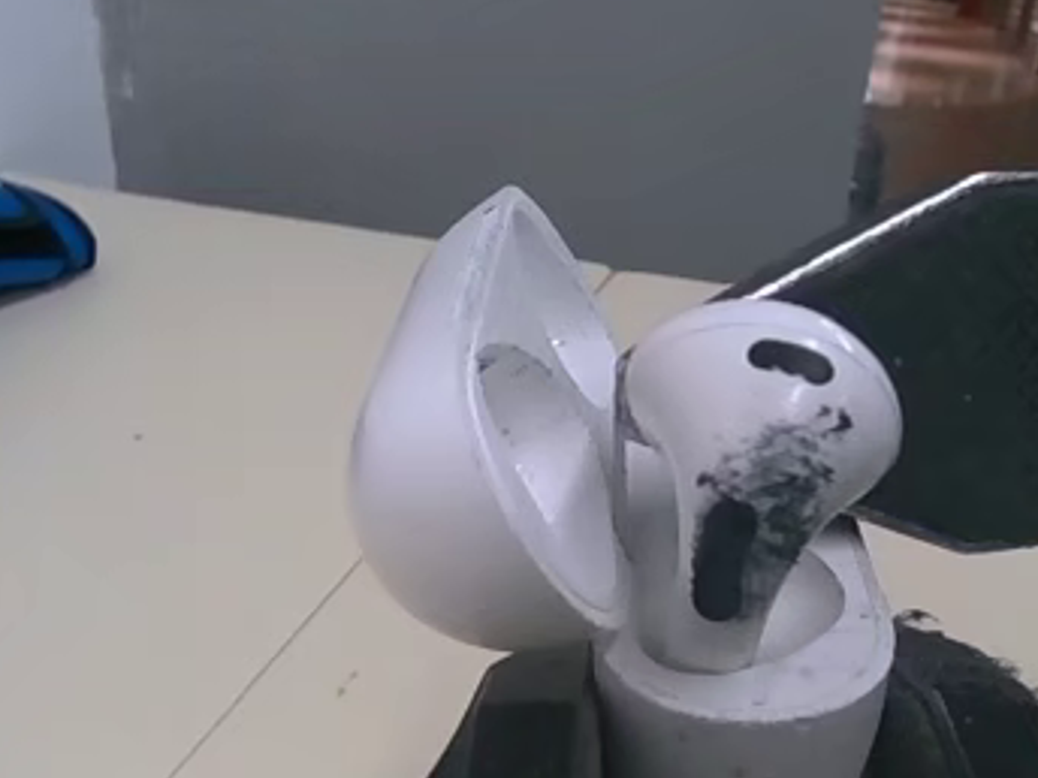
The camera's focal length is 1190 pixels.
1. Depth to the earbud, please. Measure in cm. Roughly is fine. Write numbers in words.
seven centimetres
